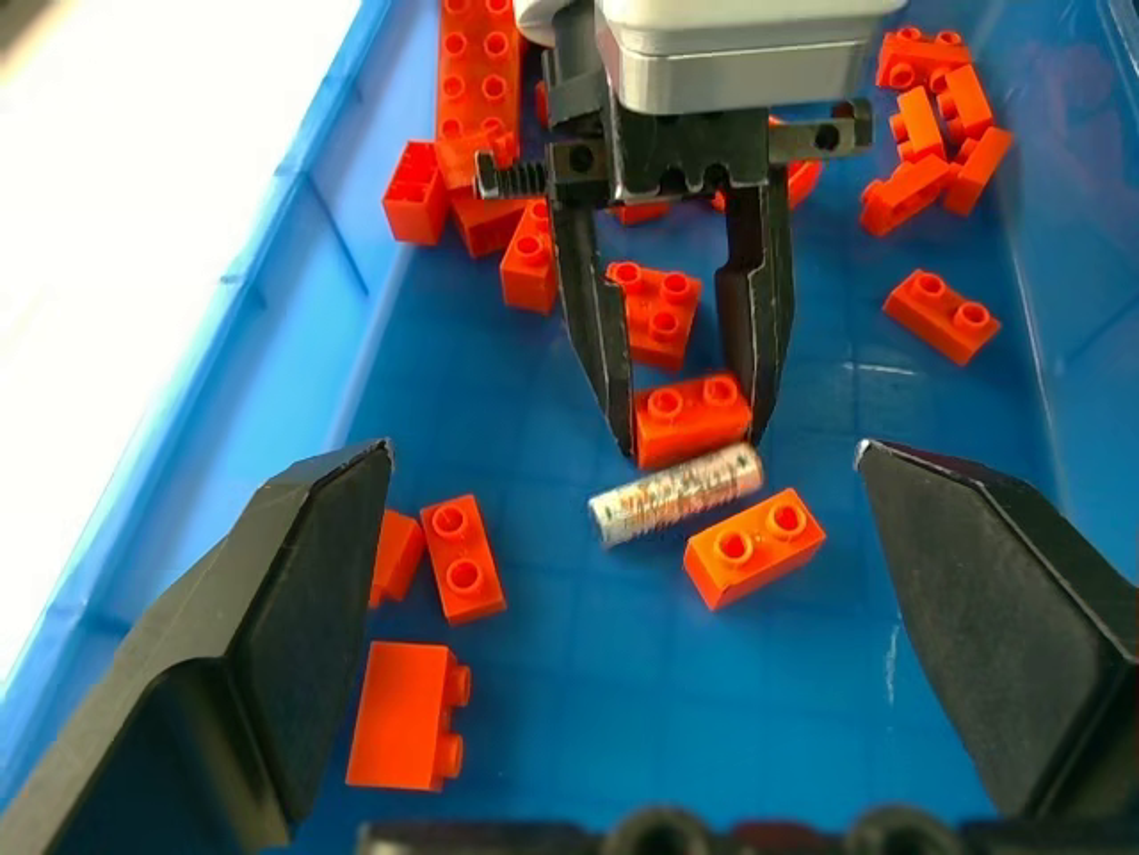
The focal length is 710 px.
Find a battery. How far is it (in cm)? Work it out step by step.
Position in the image: (654, 503)
Opposite edges: (596, 524), (761, 461)
Apparent size = sqrt((761 - 596)^2 + (524 - 461)^2) = 177 px
Physical size: about 4.7 cm
Distance from the camera = focal length * physical size / apparent size = 710 * 4.7 / 177 = 18.9 cm
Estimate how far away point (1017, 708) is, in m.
0.07
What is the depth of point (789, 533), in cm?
16.7
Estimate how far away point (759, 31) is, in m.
0.10
